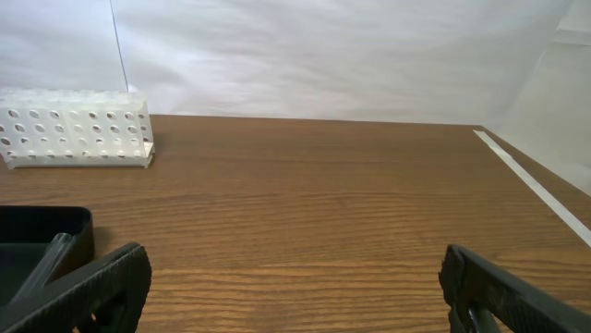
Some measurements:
<question>Question for the scene: gripper goes 4.3 inches ahead in its facing direction — is the tray located at [46, 220] still beyond it? Yes or no?</question>
<answer>Yes.</answer>
<question>Must the end effector translate rightward to align with the tray located at [46, 220]? Yes or no?</question>
<answer>No.</answer>
